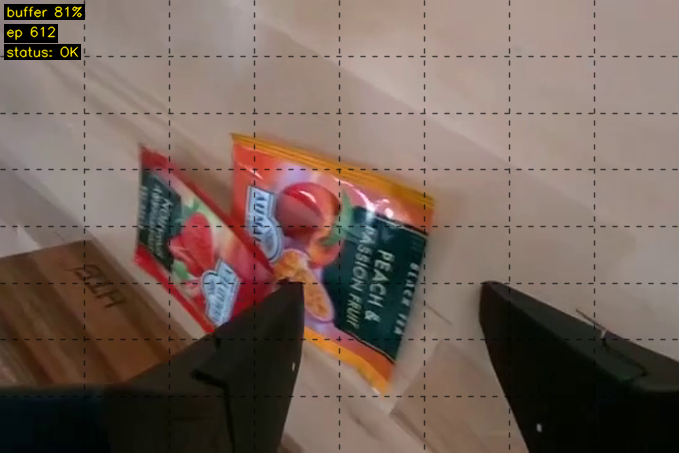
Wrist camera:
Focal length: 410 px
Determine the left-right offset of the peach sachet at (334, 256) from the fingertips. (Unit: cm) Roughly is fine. 2 centimetres left
